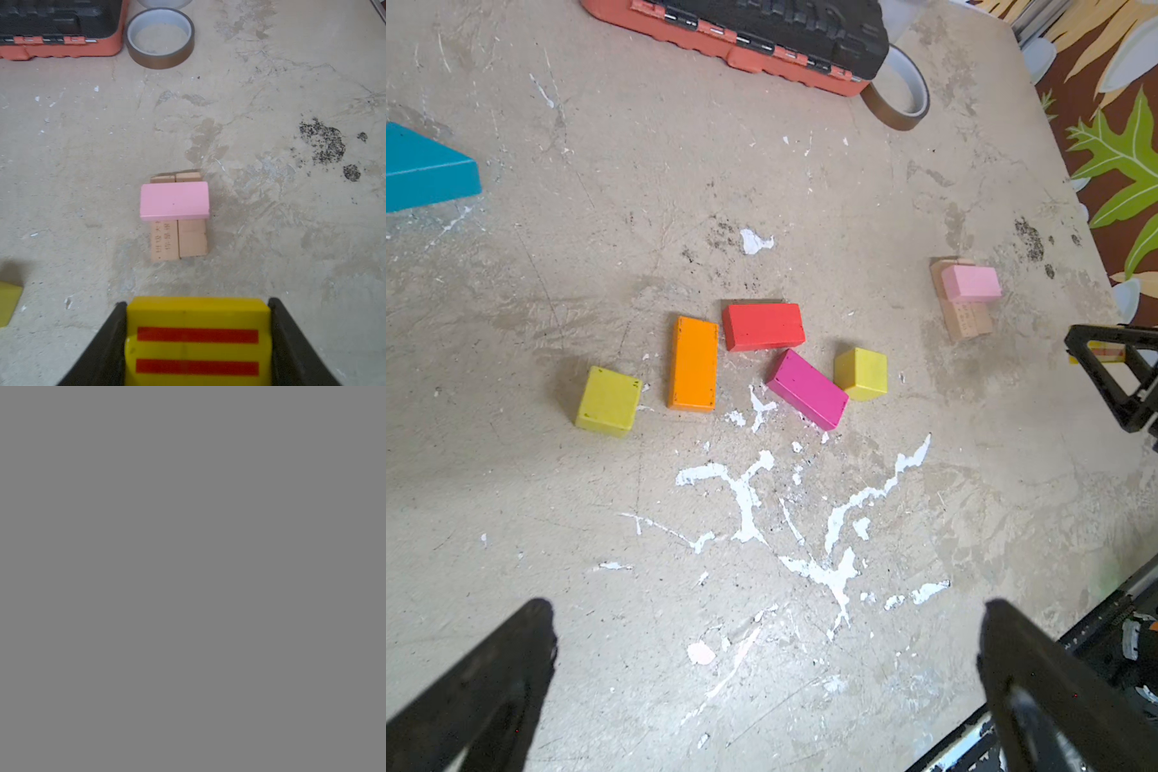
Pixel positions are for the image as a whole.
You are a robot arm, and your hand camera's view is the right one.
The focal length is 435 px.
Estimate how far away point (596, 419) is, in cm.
23.9
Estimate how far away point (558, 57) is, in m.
0.31
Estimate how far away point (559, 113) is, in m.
0.30
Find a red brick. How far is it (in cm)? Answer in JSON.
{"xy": [764, 325], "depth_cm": 31.8}
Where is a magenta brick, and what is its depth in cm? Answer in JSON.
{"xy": [805, 390], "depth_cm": 32.1}
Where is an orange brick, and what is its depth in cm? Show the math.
Position in the image: (694, 363)
Edges: (690, 411), (696, 319)
Size in pixels = sqrt((696 - 690)^2 + (411 - 319)^2) = 92 px
Physical size ≈ 5.9 cm
Depth = focal length * physical size / size in pixels = 435 * 5.9 / 92 = 27.9 cm
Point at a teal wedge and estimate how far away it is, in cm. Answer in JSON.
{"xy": [411, 171], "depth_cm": 22.8}
